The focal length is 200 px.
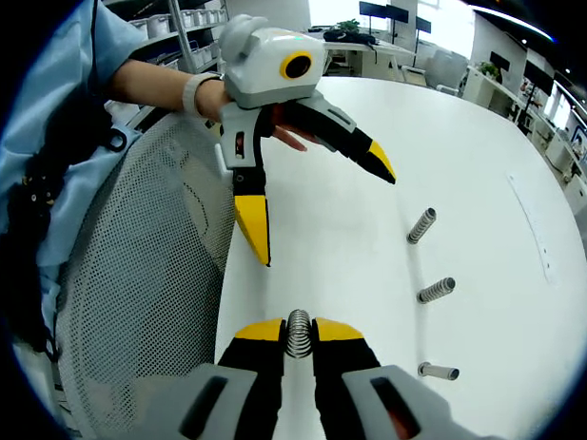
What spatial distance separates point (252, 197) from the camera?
0.435ft

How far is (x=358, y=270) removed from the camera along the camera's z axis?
0.694ft

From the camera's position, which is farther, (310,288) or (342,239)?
(342,239)

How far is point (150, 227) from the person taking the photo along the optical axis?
20.2cm

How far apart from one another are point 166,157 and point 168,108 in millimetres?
68

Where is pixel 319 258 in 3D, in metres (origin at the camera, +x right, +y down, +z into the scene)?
(0.029, 0.044, 0.226)

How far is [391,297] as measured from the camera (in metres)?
0.188

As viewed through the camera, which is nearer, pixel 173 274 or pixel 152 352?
pixel 152 352

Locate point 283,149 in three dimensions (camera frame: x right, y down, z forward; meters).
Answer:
(-0.017, -0.126, 0.342)

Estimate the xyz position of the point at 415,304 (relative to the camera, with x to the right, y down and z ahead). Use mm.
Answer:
(135, 94, 178)

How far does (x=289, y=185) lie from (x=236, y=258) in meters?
0.130

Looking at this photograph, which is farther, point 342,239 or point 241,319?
point 342,239

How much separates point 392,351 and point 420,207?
195 millimetres

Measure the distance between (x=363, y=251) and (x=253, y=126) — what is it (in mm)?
177

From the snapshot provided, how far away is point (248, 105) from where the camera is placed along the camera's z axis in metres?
0.142

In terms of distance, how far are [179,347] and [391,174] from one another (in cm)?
32.0

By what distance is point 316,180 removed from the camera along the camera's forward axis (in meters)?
0.292

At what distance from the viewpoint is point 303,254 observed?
231 mm

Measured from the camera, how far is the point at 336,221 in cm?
24.9

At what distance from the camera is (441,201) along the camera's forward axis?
0.803ft

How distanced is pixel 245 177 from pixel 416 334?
0.227 meters
